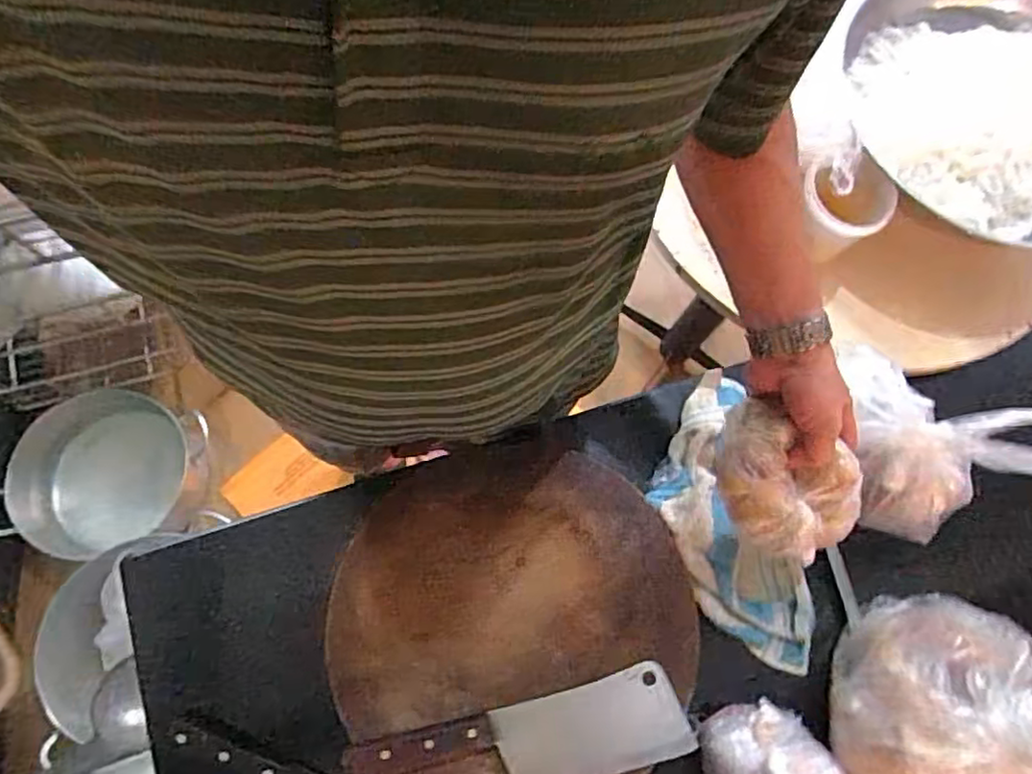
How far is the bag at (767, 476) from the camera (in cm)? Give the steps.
Endpoints: (716, 448), (857, 520)
Physical size ≈ 14.2 cm
Size in the image = √((857 − 716)² + (520 − 448)²) = 158 px
Focal length ≈ 650 px
Depth = focal length × physical size ÷ size in the image = 650 × 14.2 ÷ 158 = 58.4 cm
